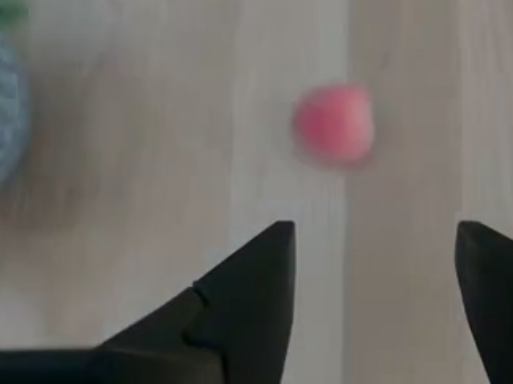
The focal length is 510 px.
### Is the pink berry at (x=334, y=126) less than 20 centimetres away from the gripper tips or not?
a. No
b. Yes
b. Yes

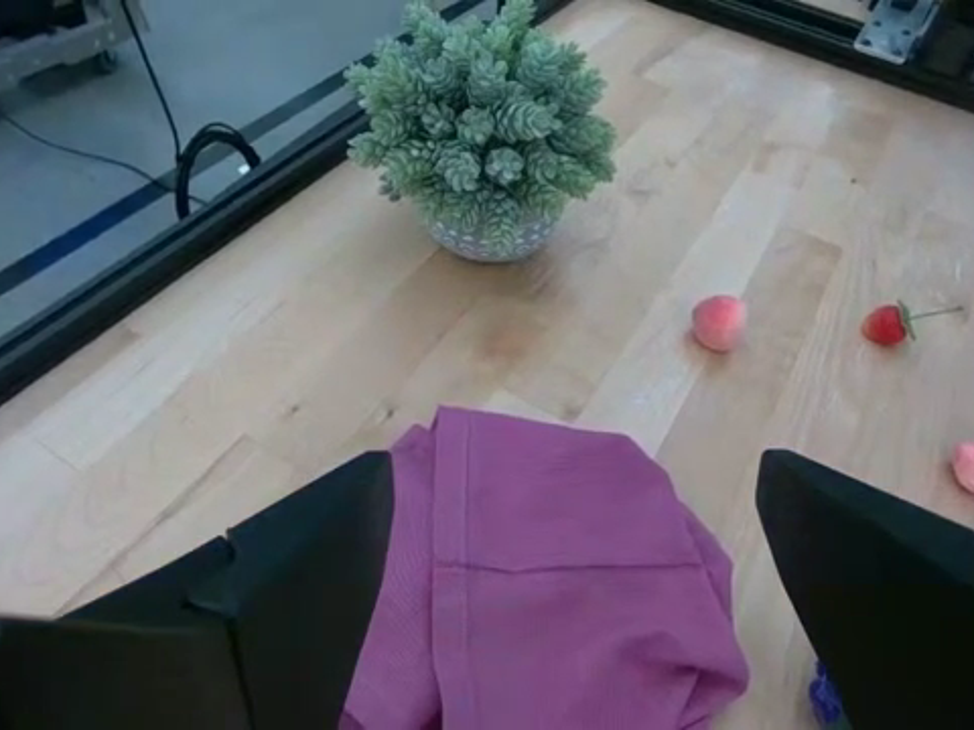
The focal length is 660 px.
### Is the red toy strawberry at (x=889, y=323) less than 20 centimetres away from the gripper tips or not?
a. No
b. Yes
a. No

